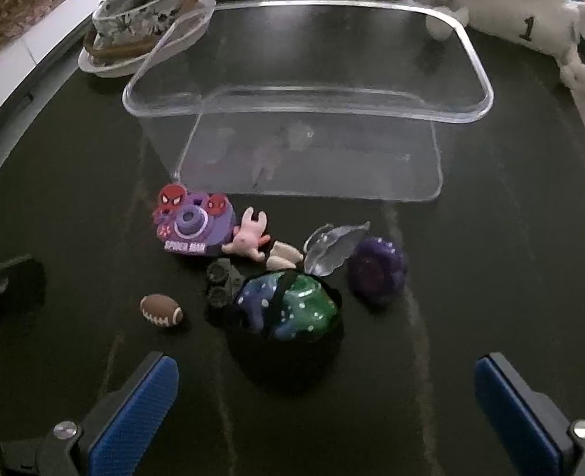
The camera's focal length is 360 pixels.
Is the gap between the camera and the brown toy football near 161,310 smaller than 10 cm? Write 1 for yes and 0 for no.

0

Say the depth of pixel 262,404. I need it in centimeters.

20 cm from the camera.

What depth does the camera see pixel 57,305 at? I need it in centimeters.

It's about 24 cm away.

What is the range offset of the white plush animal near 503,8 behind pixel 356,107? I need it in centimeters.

16 cm.

